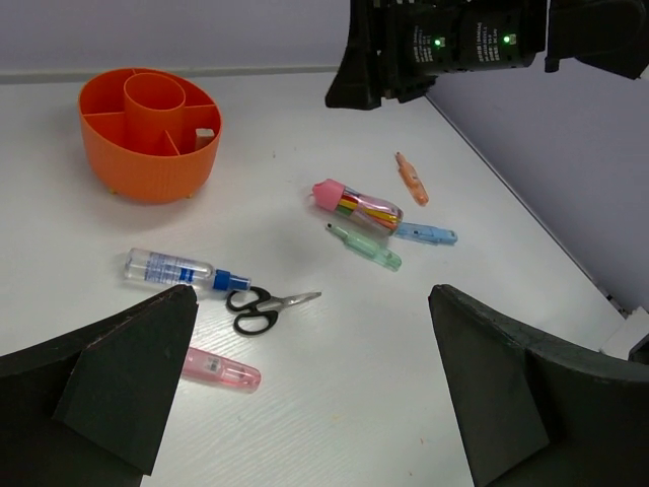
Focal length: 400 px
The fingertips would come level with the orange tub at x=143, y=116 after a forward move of 0.279m.
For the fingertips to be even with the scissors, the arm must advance 0.154m.
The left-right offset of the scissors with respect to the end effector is 0.063m to the left.
